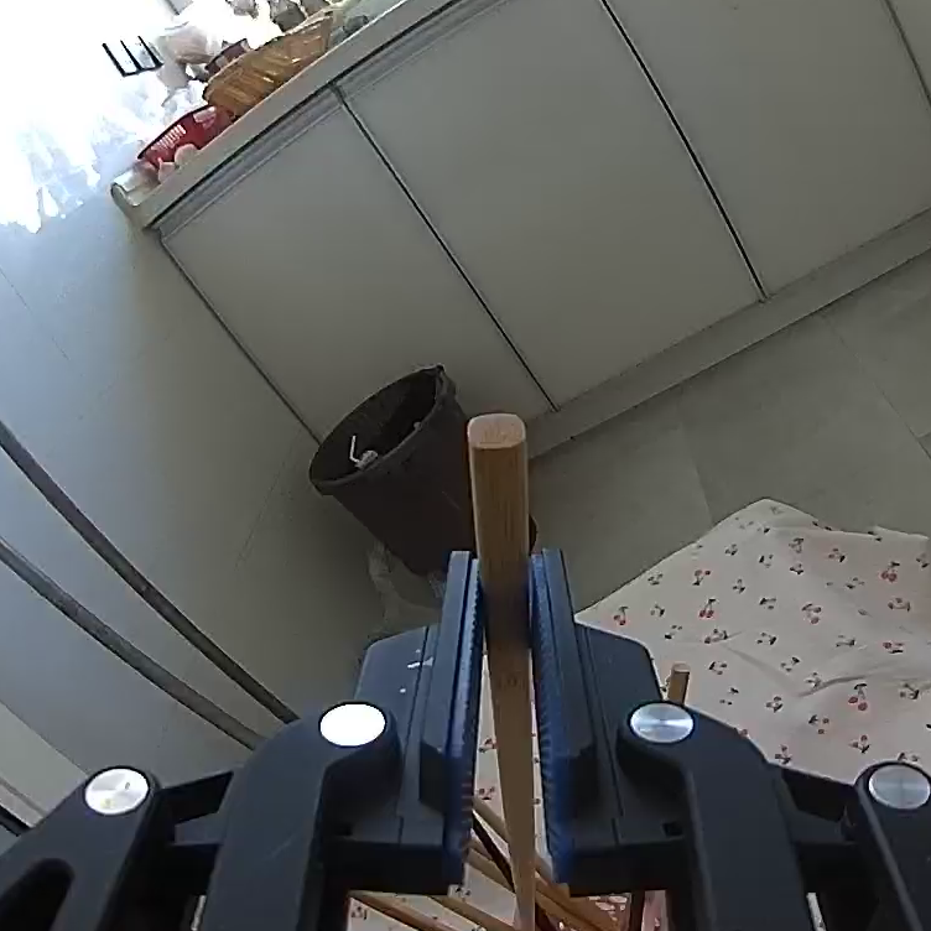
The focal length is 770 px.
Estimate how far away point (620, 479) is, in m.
1.204
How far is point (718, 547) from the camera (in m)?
0.581
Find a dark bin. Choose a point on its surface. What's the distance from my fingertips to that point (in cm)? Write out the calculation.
Where the fingertips would meet: at (514, 600), depth ~ 12.9 cm
Dark bin: at (414, 495), depth ~ 105.2 cm
Forward = object depth - fingertip depth = 105.2 - 12.9 = 92.3 cm
Right of the fingertips ~ -13.1 cm
Down from the fingertips ~ 11.1 cm
Straight-line distance = sqrt(forward**2 + right**2 + down**2) = sqrt(92.3**2 + (-13.1)**2 + 11.1**2) = 93.9 cm
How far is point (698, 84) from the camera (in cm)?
104.0
